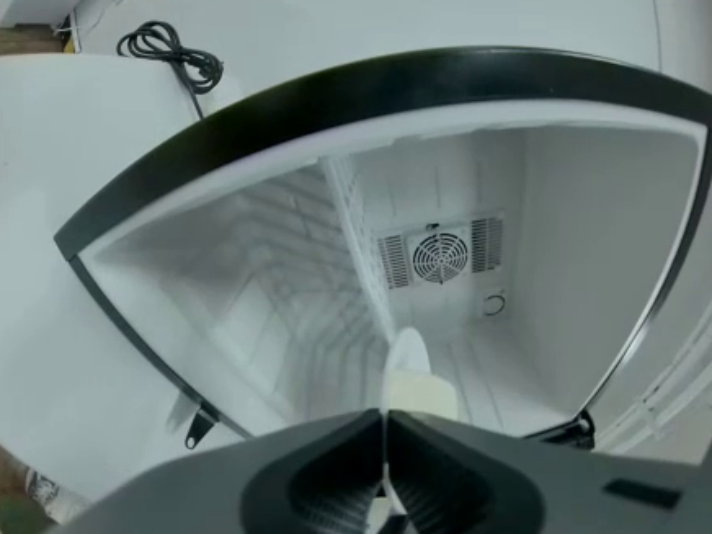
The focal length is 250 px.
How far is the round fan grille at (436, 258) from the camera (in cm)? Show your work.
Physical span ≈ 7.9 cm
Edges: (413, 258), (467, 258)
Span in pixels = 467 - 413 = 54 px
Depth = focal length · physical span / span in pixels = 250 · 7.9 / 54 = 36.6 cm
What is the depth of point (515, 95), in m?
0.075
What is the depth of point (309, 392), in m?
0.381
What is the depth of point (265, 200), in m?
0.287
